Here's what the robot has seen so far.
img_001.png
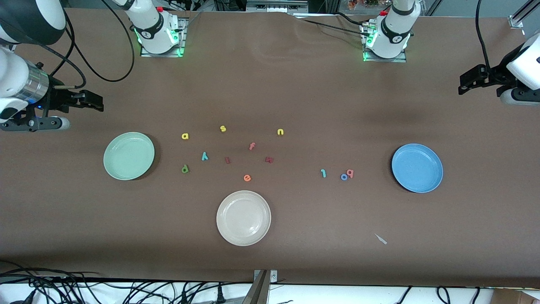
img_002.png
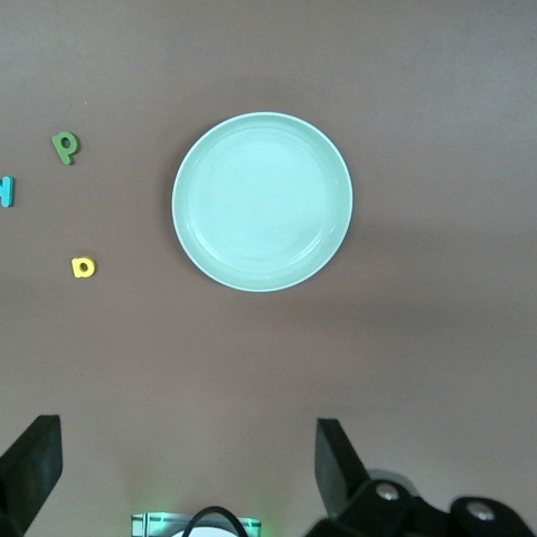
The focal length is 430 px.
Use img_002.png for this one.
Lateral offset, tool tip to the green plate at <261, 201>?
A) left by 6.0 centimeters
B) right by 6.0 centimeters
B
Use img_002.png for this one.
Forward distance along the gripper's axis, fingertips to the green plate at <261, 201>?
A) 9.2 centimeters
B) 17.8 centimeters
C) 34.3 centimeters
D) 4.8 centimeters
C
